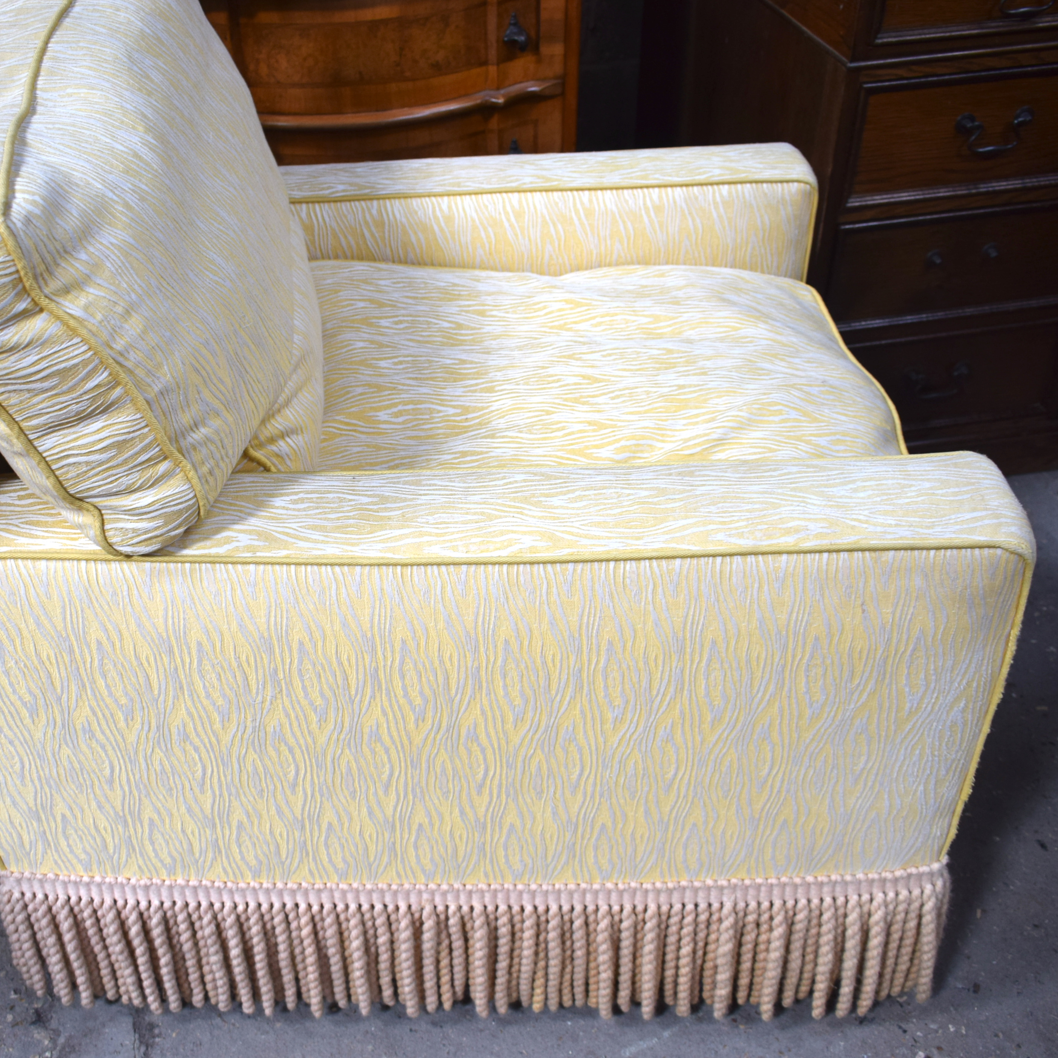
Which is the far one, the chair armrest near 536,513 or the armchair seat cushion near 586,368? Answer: armchair seat cushion
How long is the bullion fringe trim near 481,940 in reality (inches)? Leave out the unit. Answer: 28.1
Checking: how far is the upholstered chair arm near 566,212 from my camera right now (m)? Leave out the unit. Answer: 1.506
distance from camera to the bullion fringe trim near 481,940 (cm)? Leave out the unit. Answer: 120.7
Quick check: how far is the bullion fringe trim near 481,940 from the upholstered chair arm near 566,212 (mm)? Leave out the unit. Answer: 695
